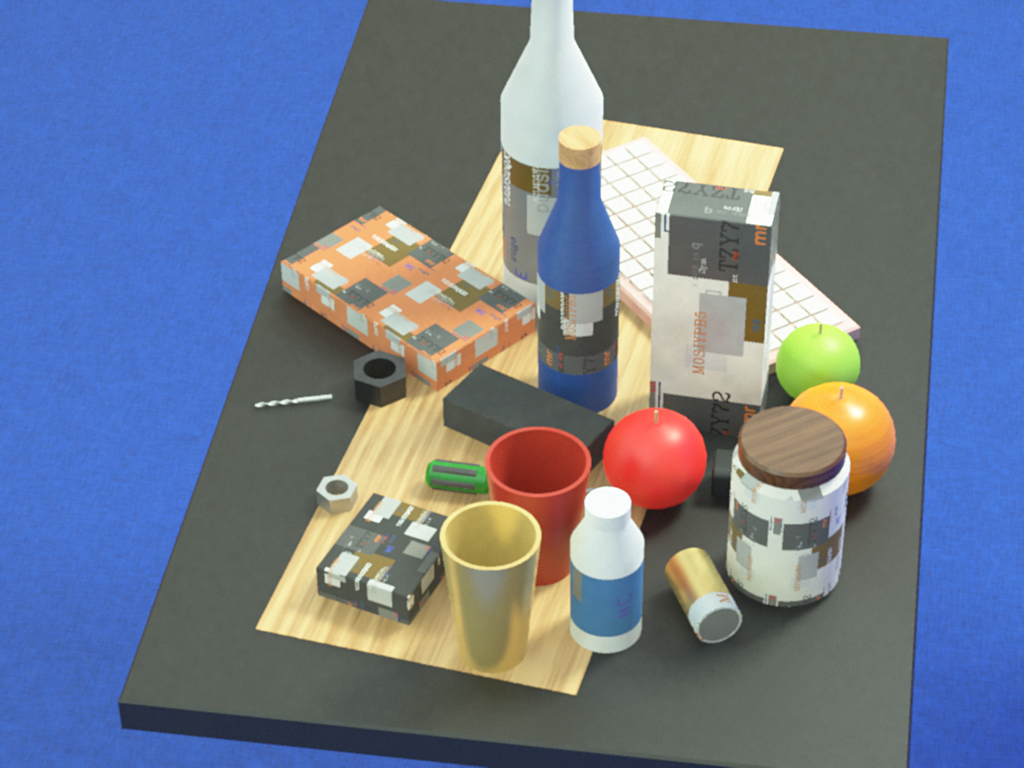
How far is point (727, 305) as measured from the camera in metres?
1.98

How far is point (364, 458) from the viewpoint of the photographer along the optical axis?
2040mm

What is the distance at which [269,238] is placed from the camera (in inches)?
140.86

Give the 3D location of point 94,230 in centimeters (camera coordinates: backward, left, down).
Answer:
(-359.4, 53.9, -19.8)

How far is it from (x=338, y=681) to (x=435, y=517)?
0.15 meters

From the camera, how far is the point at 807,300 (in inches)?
84.76

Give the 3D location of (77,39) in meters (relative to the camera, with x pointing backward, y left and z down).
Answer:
(-3.944, 0.615, -0.488)

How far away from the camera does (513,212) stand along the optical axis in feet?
6.90

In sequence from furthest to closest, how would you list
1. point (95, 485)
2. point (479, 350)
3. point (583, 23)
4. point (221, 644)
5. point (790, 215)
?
point (95, 485), point (583, 23), point (790, 215), point (479, 350), point (221, 644)

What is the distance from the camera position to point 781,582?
1896 mm

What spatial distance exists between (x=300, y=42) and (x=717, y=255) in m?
2.07

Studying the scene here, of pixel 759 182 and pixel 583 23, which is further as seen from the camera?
pixel 583 23

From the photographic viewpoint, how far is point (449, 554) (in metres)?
1.81

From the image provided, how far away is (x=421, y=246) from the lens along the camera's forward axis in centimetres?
219.0

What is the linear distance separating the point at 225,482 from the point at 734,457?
1.266ft

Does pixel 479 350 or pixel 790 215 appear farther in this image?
pixel 790 215

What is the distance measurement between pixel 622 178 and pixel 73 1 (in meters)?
1.92
